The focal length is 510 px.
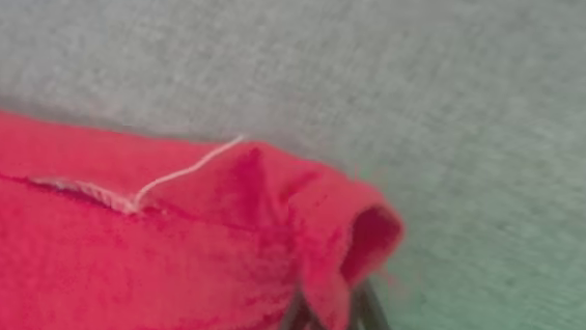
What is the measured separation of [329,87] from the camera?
4.51 inches

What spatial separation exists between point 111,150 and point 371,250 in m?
0.056

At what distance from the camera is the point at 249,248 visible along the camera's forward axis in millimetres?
100

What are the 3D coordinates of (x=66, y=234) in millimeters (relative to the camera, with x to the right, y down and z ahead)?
(-46, 14, 106)

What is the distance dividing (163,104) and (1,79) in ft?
0.128

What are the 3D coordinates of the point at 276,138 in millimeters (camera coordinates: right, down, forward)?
(-4, -6, 114)

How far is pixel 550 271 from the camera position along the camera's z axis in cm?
10.4

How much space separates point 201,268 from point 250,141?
2.7 centimetres

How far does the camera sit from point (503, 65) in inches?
4.41

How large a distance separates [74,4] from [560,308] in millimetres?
127

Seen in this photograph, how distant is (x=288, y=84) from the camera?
11.6cm

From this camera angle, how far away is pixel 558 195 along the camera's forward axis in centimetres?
10.7

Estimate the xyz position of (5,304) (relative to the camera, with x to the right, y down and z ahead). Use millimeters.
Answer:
(-59, 29, 106)

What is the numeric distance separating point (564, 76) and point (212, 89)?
0.077 meters

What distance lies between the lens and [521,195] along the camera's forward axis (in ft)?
0.352

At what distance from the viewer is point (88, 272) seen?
10.5 cm

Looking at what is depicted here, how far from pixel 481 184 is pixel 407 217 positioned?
0.058 ft

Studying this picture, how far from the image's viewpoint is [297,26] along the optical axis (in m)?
0.118
